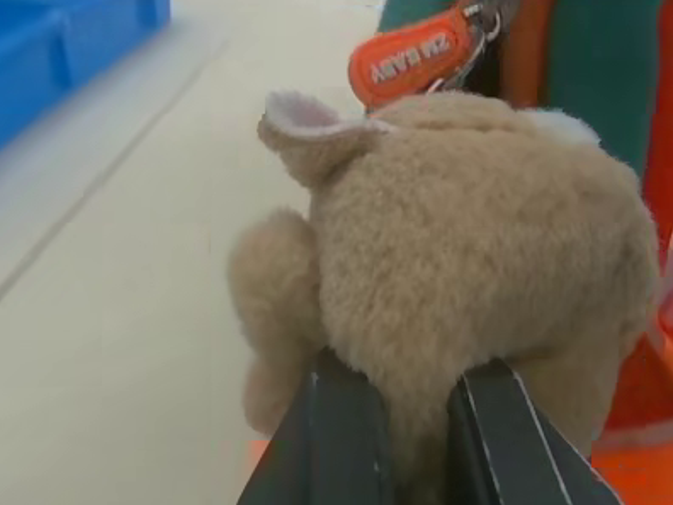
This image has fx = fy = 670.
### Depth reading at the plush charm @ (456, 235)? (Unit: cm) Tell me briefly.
It's about 8.4 cm away.

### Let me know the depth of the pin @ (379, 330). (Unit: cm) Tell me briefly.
I don't see any pin in this image.

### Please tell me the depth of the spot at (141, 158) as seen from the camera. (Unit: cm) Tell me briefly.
39.2 cm from the camera.

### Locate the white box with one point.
I can't tell, because I don't see any white box.

